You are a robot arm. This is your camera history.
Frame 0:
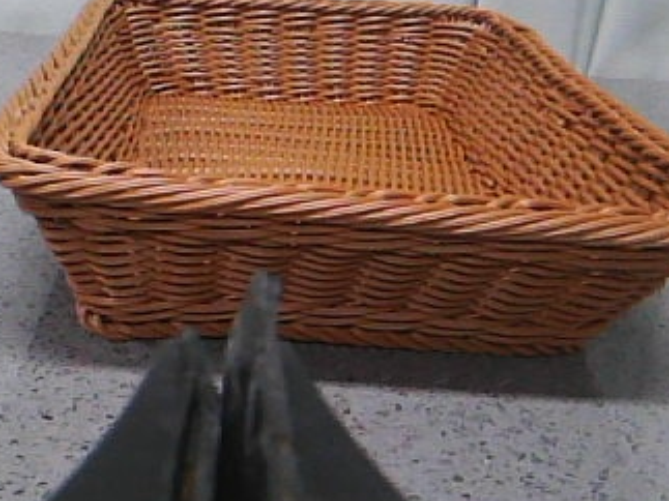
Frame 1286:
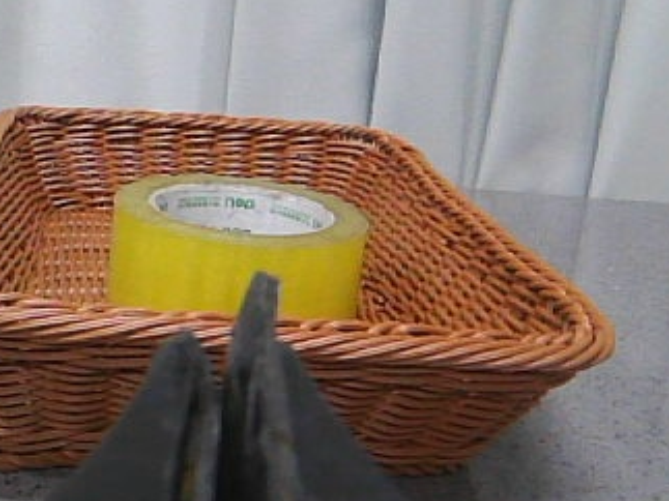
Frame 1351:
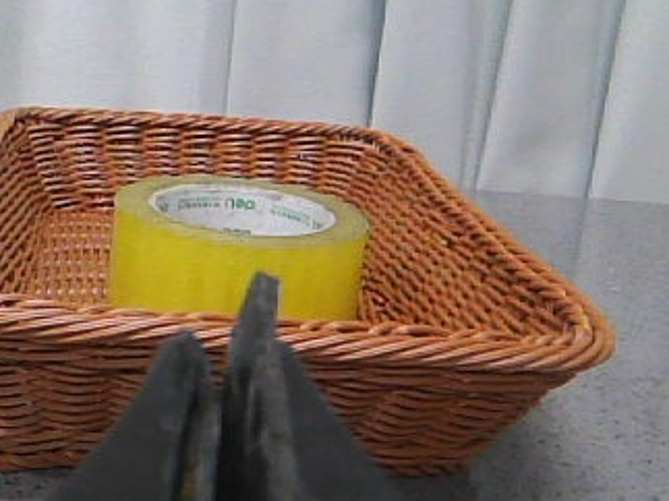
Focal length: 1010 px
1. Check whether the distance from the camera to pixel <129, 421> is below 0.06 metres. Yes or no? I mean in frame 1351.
No
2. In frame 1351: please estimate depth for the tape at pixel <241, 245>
Around 0.389 metres
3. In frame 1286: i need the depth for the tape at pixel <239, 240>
Around 0.390 metres
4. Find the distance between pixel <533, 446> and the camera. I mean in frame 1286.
Around 0.407 metres
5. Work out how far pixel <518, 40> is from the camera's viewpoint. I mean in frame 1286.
Around 0.803 metres
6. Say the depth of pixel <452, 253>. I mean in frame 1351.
Around 0.464 metres
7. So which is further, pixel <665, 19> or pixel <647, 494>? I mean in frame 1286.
Pixel <665, 19>
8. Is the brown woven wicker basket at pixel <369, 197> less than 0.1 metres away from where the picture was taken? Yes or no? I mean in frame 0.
No
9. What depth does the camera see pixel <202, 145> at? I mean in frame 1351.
Around 0.612 metres
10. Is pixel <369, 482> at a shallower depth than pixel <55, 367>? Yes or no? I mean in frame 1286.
Yes
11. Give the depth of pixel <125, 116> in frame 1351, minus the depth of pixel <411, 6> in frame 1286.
-0.171 metres
